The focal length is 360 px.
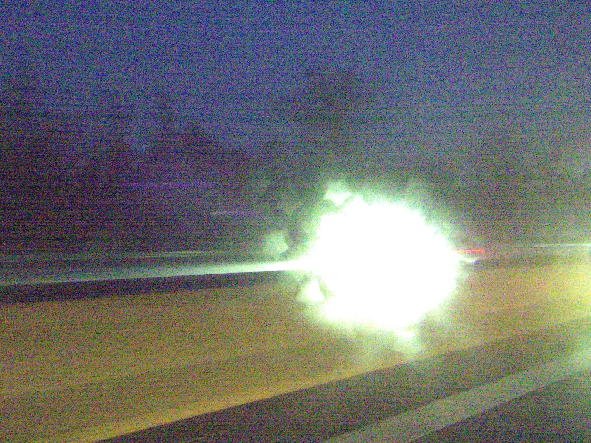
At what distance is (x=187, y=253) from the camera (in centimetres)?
2146

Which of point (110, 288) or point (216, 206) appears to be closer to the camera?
point (110, 288)

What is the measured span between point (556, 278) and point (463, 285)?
266cm

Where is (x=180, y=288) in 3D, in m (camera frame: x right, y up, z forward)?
(-0.98, -0.54, 3.04)

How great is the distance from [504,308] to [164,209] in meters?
51.6

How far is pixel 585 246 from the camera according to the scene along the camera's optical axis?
1175 centimetres

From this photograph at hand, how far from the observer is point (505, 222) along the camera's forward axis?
55685 mm

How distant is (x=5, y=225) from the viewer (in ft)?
144

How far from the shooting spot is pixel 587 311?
661 cm

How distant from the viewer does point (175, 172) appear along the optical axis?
52103mm

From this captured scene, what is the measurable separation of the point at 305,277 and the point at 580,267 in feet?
20.4

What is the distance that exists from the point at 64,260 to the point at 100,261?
401 centimetres

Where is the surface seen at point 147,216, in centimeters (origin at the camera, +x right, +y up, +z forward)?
(-2204, 79, 5319)

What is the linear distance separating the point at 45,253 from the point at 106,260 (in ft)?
16.0

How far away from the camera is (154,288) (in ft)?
10.2

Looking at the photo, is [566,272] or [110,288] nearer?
[110,288]

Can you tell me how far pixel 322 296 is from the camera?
3789 millimetres

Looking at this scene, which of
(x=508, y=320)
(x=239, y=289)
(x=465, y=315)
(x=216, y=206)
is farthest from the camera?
(x=216, y=206)

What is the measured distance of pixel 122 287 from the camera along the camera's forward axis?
359 centimetres

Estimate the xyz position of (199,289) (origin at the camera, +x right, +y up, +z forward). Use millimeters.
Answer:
(-832, -560, 3102)

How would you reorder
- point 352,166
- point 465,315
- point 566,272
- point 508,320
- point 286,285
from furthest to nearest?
point 352,166 > point 566,272 > point 508,320 > point 465,315 > point 286,285

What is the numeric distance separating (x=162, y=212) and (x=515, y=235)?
52440 millimetres

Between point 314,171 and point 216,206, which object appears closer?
point 314,171
